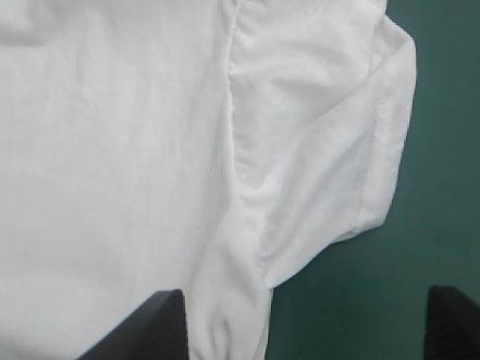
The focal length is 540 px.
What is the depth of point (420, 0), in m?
0.32
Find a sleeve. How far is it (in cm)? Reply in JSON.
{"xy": [322, 71], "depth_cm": 29.2}
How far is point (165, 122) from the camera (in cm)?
30.9
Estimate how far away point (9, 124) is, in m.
0.32
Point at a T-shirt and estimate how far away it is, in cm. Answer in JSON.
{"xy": [175, 118], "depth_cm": 30.8}
